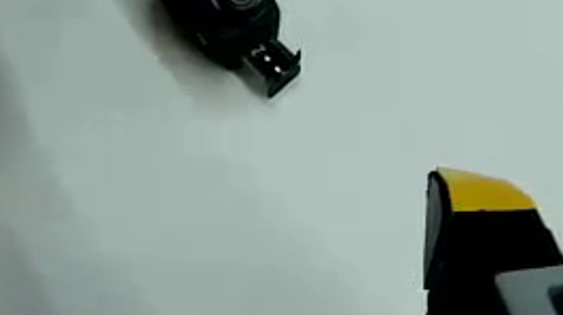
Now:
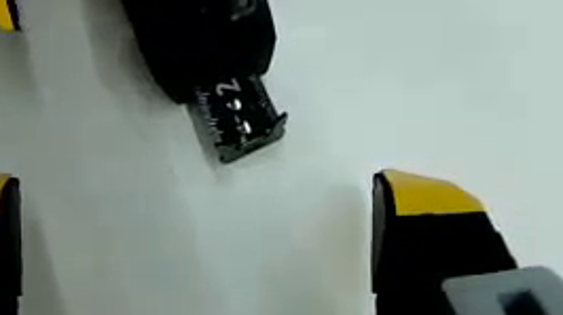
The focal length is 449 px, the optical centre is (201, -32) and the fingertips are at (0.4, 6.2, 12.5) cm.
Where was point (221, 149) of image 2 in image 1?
[267, 85]
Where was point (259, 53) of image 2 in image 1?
[272, 24]
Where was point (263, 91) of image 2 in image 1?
[281, 46]
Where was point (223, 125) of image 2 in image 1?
[264, 71]
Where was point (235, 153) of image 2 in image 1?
[277, 86]
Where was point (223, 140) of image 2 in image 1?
[267, 80]
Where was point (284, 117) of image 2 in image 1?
[299, 54]
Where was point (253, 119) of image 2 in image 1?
[280, 63]
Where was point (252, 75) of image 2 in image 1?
[271, 38]
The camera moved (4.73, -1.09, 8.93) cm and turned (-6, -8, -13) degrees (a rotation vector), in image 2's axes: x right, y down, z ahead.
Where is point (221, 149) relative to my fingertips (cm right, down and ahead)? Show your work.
Same point in image 1: (267, 85)
Lens distortion: small
Corrected for the turn = (267, 85) rotated by (6, 8, 13) degrees = (307, 58)
Shift in y = 58 - 149 = -91 px
Pixels from centre = 58 - (-32) = 90 px
Depth = (focal length × move down - pixels from centre × move ahead) / shift = (449 × (-1.09) - 90 × 8.93) / (-91) = (-489.41 - 803.7) / (-91) = -1293.11 / (-91) = 14.2 cm
Right of the camera ≈ 0.7 cm
Down from the camera ≈ 6.1 cm
From the fingertips = (right, down, depth) - fingertips = (0.7, 6.1, 14.2) - (0.4, 6.2, 12.5) = (0.3, -0.1, 1.7) cm
If I closed now, would that point be between the fingertips? no
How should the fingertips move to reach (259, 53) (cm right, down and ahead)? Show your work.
Same point in image 1: (272, 24)
Lens distortion: small
Corrected for the turn = (272, 24) rotated by (6, 8, 13) degrees = (327, 0)
Shift in x = 327 - 259 = 68 px
Pixels from centre = 327 - 201 = 126 px
Depth = (focal length × move right - pixels from centre × move ahead) / shift = (449 × 4.73 - 126 × 8.93) / 68 = (2123.77 - 1125.18) / 68 = 998.59 / 68 = 14.7 cm
Right of the camera = (x - centre x) × depth / focal length = (259 - 201) × 14.7 / 449 = 1.9 cm
Down from the camera = (y - centre y) × depth / focal length = (53 - (-32)) × 14.7 / 449 = 2.8 cm
From the fingertips = (right, down, depth) - fingertips = (1.9, 2.8, 14.7) - (0.4, 6.2, 12.5) = (1.5, -3.4, 2.2) cm
If I closed now, would that point be between the fingertips? no
